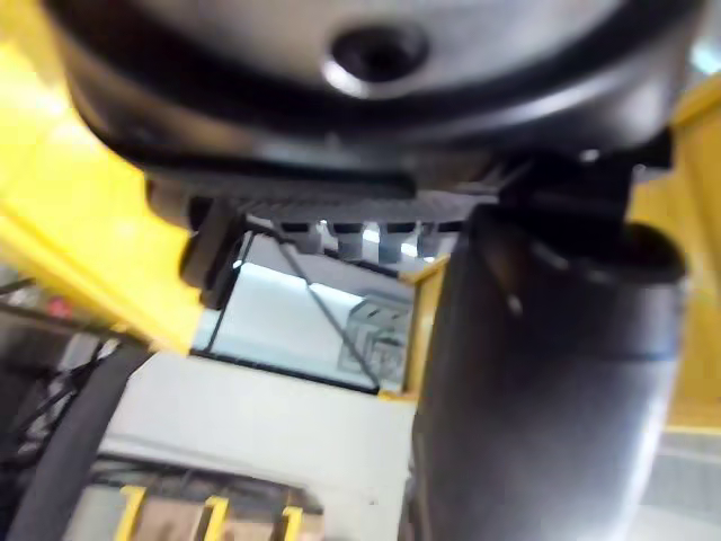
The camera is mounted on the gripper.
[request] Give the depth of the spot at pixel (614, 458) relative to the camera.
[reply] 2 inches.
[request] Which sits further from the lens, the spot at pixel (259, 210) or the spot at pixel (650, 360)?
[reply] The spot at pixel (259, 210).
[request] Report the depth value at the spot at pixel (561, 342).
[reply] 2 inches.
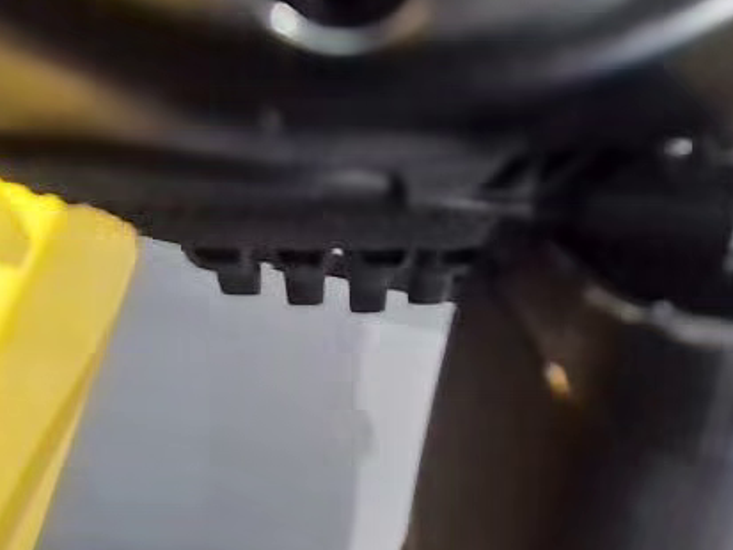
[request] Give the depth of the spot at pixel (492, 433) relative to the camera.
[reply] 2 inches.
[request] Report the depth value at the spot at pixel (66, 155).
[reply] 2 inches.
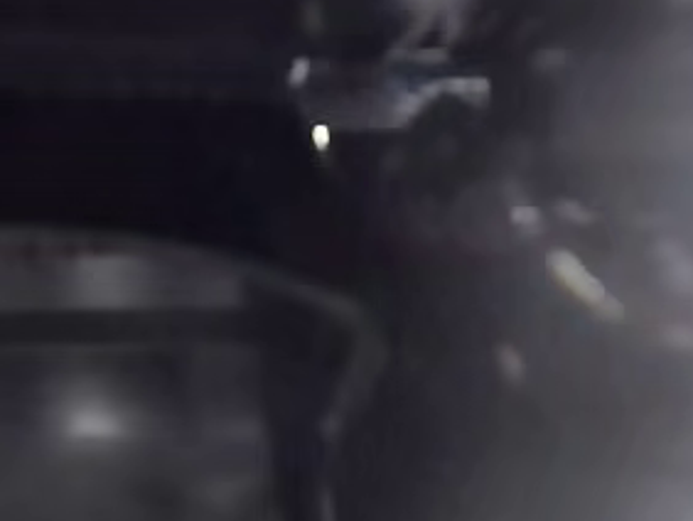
[request] Give the depth of the spot at pixel (82, 389) relative to the camera.
[reply] 3 inches.
[request] Report the depth value at the spot at pixel (168, 313).
[reply] 3 inches.
